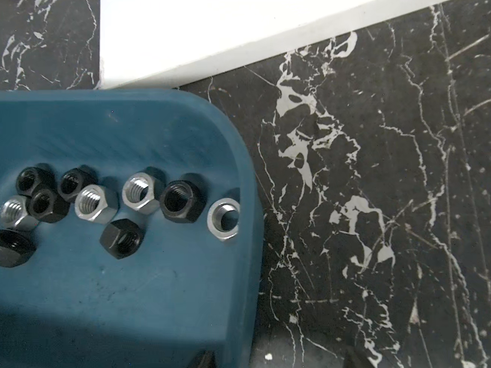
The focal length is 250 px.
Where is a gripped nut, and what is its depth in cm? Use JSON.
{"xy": [182, 200], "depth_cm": 16.7}
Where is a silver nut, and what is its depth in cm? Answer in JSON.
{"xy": [97, 200], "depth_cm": 17.8}
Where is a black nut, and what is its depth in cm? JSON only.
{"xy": [122, 236], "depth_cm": 16.3}
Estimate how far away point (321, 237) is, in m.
0.154
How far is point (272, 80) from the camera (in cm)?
18.4
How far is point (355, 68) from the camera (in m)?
0.173
